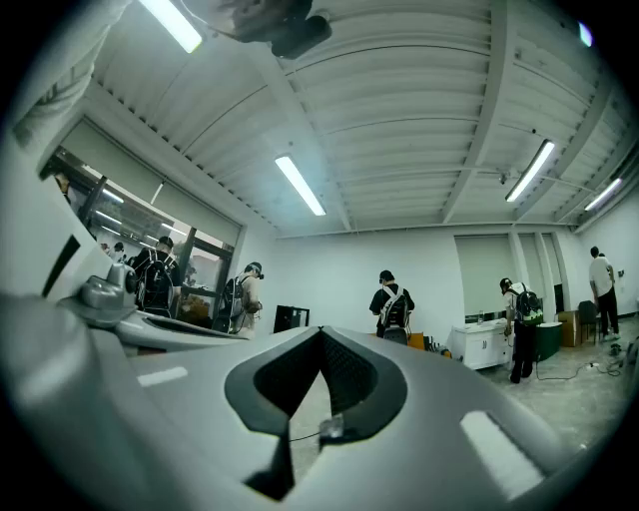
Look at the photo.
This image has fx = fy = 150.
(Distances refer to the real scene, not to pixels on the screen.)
Q1. what is distance between the spot at pixel <337, 245> and the spot at pixel <385, 229>
Roughly is fine. Say it as you would aloud.
A1. One hundred six centimetres.

Q2. what is distance between the spot at pixel <456, 195> and the spot at pixel <369, 255>
Roughly is fine. Say it as you would aloud.
A2. One hundred eighty-five centimetres.

Q3. what is distance between the spot at pixel <299, 192> and the spot at pixel <315, 166>
Roughly is fine. Say it as you would aloud.
A3. Forty-four centimetres.

